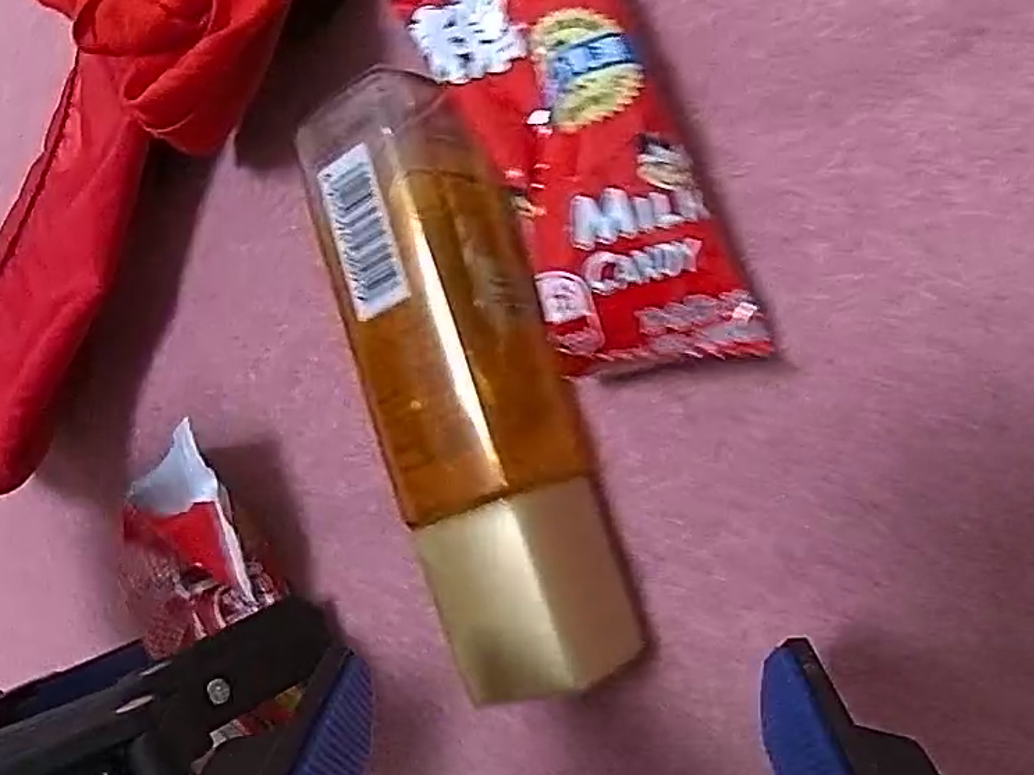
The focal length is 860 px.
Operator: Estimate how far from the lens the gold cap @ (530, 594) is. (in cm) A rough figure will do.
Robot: Roughly 15 cm.
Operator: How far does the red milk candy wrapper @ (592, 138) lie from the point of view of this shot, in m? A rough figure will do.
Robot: The red milk candy wrapper @ (592, 138) sits about 0.14 m away.
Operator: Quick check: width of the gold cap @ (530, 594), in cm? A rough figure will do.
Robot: About 3 cm, judging by the image.
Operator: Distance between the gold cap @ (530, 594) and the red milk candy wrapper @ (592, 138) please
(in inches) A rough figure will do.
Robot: They're about 3 in apart.
